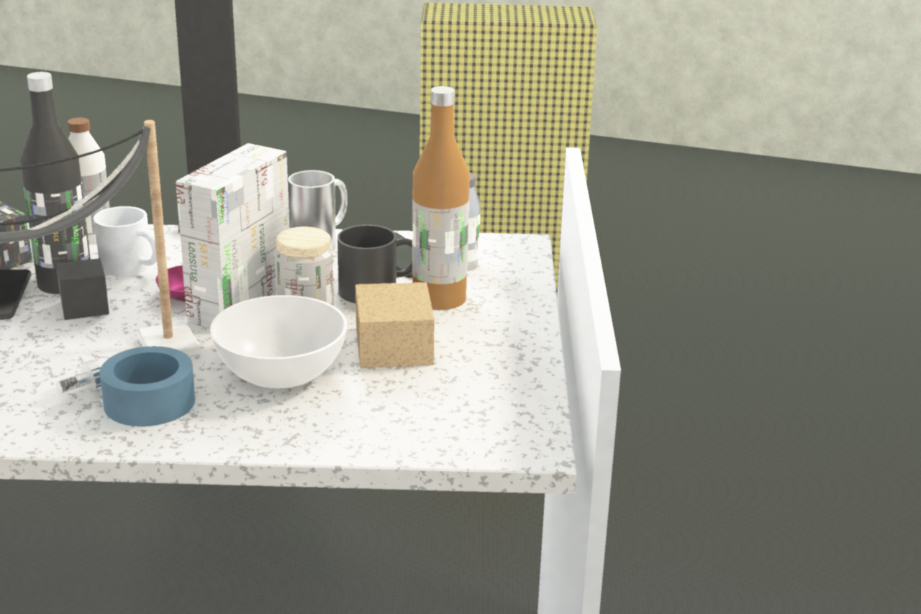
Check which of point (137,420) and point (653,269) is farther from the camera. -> point (653,269)
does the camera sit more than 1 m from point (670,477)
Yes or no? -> Yes.
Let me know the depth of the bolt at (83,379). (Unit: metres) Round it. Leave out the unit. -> 1.6
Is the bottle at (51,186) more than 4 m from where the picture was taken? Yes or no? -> No.
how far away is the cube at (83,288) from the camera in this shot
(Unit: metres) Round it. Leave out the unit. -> 1.8
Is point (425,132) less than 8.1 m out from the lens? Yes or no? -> Yes.
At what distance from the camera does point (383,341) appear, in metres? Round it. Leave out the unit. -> 1.7
